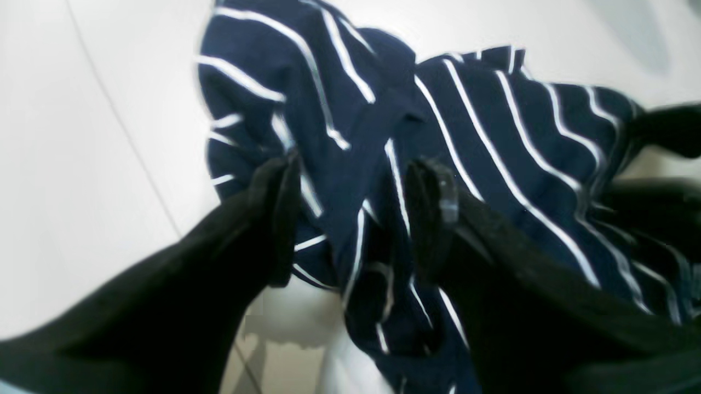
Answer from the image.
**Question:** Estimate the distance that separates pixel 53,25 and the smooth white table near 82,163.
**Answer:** Around 11.8 cm.

